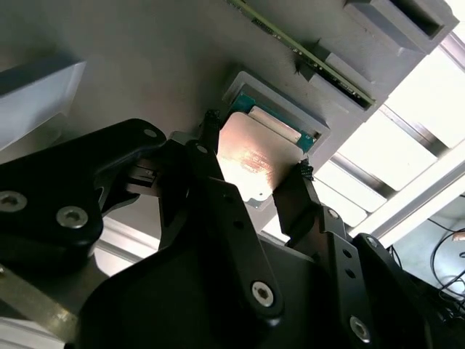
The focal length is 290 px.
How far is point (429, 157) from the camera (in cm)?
17.9
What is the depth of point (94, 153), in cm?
8.5
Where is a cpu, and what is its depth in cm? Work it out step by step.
Pixel: (248, 156)
Opposite edges: (221, 128), (280, 181)
Span in pixels = sqrt((280 - 221)^2 + (181 - 128)^2) = 79 px
Physical span: about 4.1 cm
Distance from the camera = focal length * physical span / span in pixels = 290 * 4.1 / 79 = 15.1 cm
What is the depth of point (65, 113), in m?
0.159
